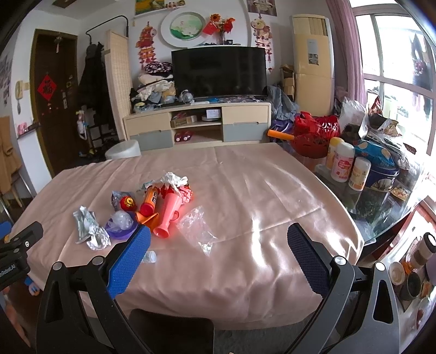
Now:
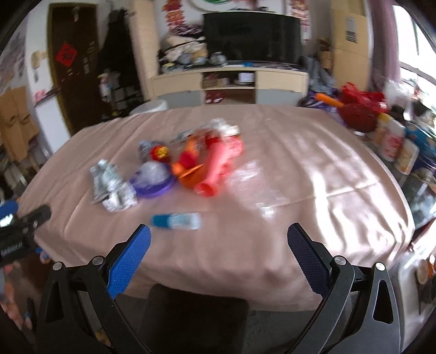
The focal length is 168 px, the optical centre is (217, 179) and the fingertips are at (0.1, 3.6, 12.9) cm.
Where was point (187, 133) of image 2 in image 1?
[149, 184]
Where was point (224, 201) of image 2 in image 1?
[176, 241]
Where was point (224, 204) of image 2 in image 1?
[176, 243]
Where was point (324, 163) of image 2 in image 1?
[267, 200]
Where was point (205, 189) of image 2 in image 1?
[160, 232]
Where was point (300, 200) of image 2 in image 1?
[237, 236]
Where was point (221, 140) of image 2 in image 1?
[173, 191]
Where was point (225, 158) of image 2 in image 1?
[177, 206]
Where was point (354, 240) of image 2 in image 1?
[285, 266]
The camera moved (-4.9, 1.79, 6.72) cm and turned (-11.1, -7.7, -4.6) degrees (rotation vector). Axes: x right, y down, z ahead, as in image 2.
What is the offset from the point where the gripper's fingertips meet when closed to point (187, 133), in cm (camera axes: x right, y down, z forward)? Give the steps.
Match in image 1: (149, 184)
Lens distortion: too large to triangulate
Depth by eye ~ 32.0 cm
Right of the camera ~ -5.9 cm
Down from the camera ~ -9.1 cm
Offset = (right, down, depth) - fingertips = (-5.9, -9.1, 32.0) - (0.1, 3.6, 12.9) = (-6.0, -12.7, 19.1) cm
Between the fingers? no
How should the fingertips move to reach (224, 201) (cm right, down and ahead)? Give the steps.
Match in image 1: (176, 241)
Lens distortion: too large to triangulate
Depth by eye ~ 22.0 cm
Right of the camera = (x - centre x) * depth / focal length = (224 - 217) * 22.0 / 168 = 0.9 cm
Down from the camera = (y - centre y) * depth / focal length = (201 - 179) * 22.0 / 168 = 2.9 cm
Offset = (right, down, depth) - fingertips = (0.9, 2.9, 22.0) - (0.1, 3.6, 12.9) = (0.8, -0.7, 9.1) cm
Between the fingers? no
